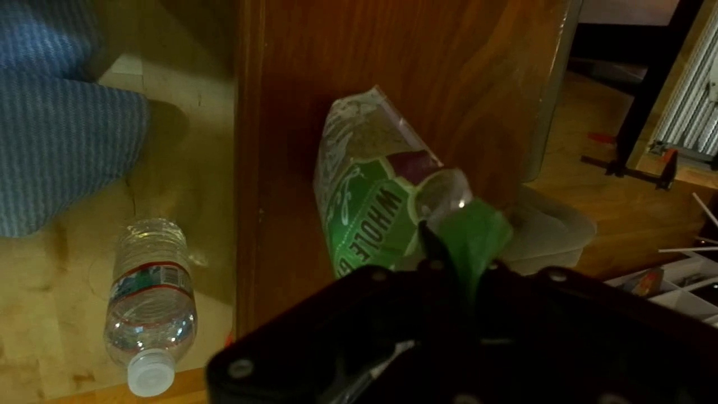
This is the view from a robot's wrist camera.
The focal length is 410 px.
Any idea how far the point at (669, 302) is from the point at (202, 282)?
a) 1315 millimetres b) 2230 millimetres
Answer: b)
The point at (238, 229): more than 700 millimetres from the lens or not?
a) Yes b) No
Answer: b)
How far apart are the point at (257, 202) and the point at (238, 229) in real space, point to point?
a) 53 millimetres b) 30 millimetres
Answer: b)
please estimate depth for the point at (89, 56)
a) 174 millimetres b) 679 millimetres c) 88 millimetres d) 344 millimetres
Answer: d)
What is the distance between the camera and the point at (669, 302)?
a) 1946 millimetres b) 3560 millimetres c) 6513 millimetres d) 1063 millimetres
Answer: a)
Distance from camera: which is greater, the point at (257, 202) or the point at (480, 230)?
a) the point at (257, 202) b) the point at (480, 230)
Answer: a)
